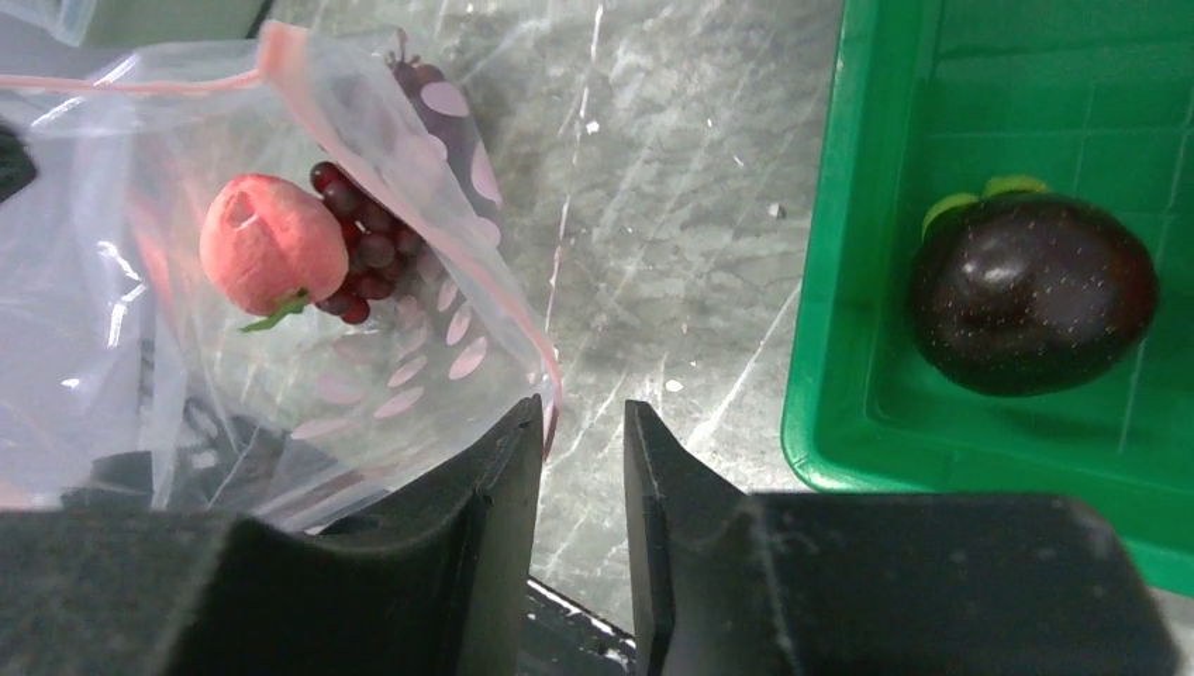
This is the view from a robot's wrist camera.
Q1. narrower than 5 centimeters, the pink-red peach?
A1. No.

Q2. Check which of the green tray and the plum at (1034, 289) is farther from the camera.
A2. The green tray.

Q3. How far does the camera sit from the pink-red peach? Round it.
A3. 31 centimeters.

